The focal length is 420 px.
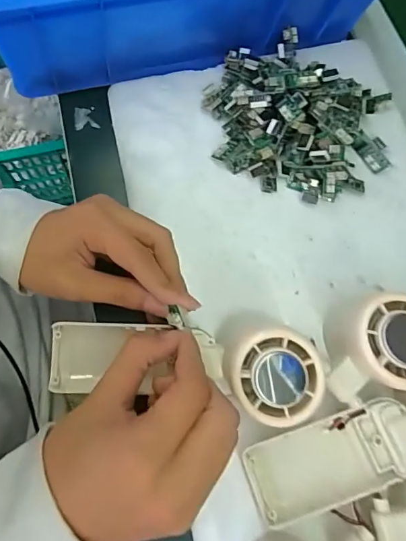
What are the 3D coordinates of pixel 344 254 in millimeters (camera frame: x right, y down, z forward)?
(105, -23, 358)

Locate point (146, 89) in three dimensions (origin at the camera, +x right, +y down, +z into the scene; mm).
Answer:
(-53, -173, 357)

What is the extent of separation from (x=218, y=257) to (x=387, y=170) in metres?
0.160

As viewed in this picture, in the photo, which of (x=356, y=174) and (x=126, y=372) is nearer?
(x=126, y=372)

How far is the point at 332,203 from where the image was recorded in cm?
36.0

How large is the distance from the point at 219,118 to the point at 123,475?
0.268m

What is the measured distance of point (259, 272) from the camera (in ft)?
1.143

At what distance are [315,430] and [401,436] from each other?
0.049m

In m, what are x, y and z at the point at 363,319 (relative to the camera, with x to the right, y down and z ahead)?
(0.095, 0.021, 0.301)

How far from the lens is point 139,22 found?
0.953ft

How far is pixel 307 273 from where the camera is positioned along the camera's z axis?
0.351 metres

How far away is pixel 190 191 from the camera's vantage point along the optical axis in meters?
0.347

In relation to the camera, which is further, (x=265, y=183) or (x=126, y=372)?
(x=265, y=183)

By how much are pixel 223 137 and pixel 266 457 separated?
23.1cm

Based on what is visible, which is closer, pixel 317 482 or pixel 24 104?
pixel 317 482

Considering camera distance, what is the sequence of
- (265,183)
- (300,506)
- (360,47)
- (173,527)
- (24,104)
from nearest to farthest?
(173,527) → (300,506) → (265,183) → (360,47) → (24,104)

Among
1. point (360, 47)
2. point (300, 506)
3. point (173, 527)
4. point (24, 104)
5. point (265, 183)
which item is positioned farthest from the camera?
point (24, 104)

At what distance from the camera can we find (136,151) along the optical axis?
0.350m

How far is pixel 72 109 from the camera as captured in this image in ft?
1.168

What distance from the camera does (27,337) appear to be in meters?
0.430

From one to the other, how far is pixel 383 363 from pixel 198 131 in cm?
21.1

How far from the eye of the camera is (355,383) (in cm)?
30.9

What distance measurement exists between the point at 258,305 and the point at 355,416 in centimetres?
8.8
